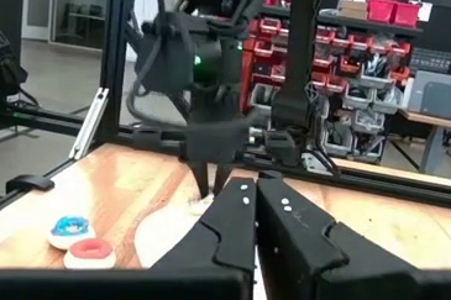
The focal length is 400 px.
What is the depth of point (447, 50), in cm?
369.5
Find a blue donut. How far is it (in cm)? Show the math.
Pixel: (71, 226)
Edge pixels: (54, 225), (88, 225)
Span in pixels = 88 - 54 = 34 px
True span ≈ 3.6 cm
Depth = focal length · true span / span in pixels = 400 · 3.6 / 34 = 42.4 cm
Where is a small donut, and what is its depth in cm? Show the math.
Pixel: (90, 253)
Edge pixels: (67, 253), (114, 253)
Span in pixels = 114 - 67 = 47 px
True span ≈ 4.5 cm
Depth = focal length · true span / span in pixels = 400 · 4.5 / 47 = 38.3 cm
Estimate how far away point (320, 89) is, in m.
2.19
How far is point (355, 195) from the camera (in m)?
0.71
